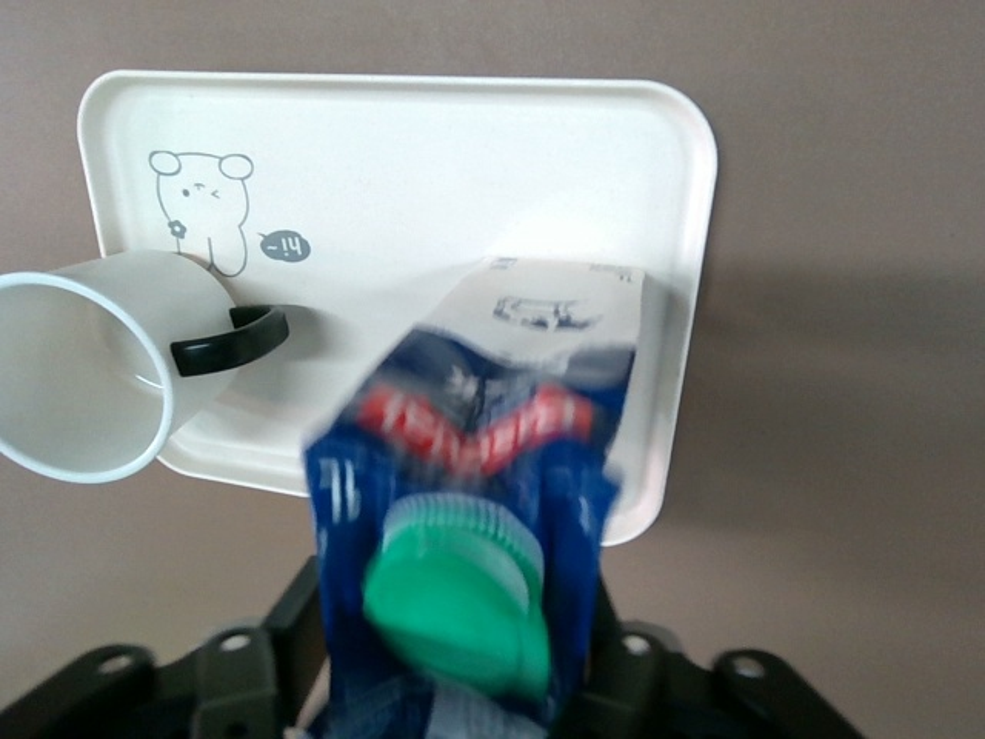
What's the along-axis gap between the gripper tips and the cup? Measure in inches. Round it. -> 6 inches.
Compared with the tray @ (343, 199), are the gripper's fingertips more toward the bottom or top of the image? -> Bottom.
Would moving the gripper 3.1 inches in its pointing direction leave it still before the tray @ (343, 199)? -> Yes.
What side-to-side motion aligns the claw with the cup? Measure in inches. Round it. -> Left: 7 inches.
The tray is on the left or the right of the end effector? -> Left.
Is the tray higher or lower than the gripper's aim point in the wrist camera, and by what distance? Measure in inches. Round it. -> Up: 5 inches.
